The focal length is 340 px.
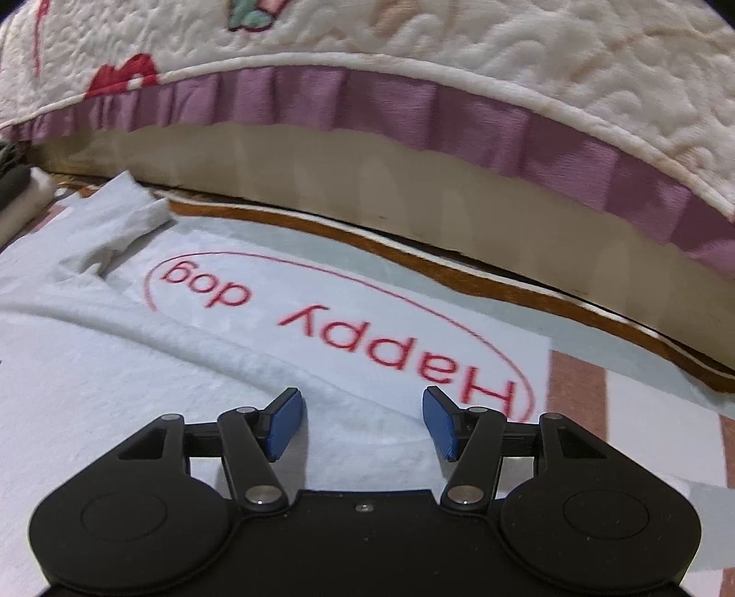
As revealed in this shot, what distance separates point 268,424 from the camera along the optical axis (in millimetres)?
98

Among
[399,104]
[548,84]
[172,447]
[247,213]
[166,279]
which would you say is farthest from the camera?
[247,213]

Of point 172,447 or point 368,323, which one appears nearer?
point 172,447

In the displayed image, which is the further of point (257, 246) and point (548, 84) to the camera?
point (257, 246)

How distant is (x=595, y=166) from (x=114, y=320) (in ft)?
1.03

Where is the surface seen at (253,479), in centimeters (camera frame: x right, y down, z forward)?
(-2.2, 3.3, 6.1)

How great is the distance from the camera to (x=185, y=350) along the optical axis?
17.4 cm

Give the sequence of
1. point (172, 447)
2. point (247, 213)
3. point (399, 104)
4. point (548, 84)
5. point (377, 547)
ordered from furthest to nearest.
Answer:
point (247, 213) → point (399, 104) → point (548, 84) → point (172, 447) → point (377, 547)

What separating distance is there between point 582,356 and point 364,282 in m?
0.15

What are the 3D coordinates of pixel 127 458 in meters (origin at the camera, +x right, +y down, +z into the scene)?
(-0.057, 0.034, 0.064)

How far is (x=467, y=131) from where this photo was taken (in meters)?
0.17

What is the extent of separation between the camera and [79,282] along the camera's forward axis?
20.4 centimetres

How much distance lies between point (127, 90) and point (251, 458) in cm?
38.3

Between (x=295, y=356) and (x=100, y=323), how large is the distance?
144 millimetres

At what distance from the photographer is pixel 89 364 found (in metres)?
0.16

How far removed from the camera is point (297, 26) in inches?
6.41

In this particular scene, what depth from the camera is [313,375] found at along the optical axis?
169 mm

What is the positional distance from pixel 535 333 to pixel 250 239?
0.715 ft

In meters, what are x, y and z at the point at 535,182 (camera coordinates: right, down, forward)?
(0.105, -0.082, 0.178)

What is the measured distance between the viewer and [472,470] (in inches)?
2.51

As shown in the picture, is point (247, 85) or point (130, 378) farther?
point (247, 85)

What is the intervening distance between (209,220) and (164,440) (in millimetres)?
243

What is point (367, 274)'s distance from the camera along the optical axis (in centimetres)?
23.0
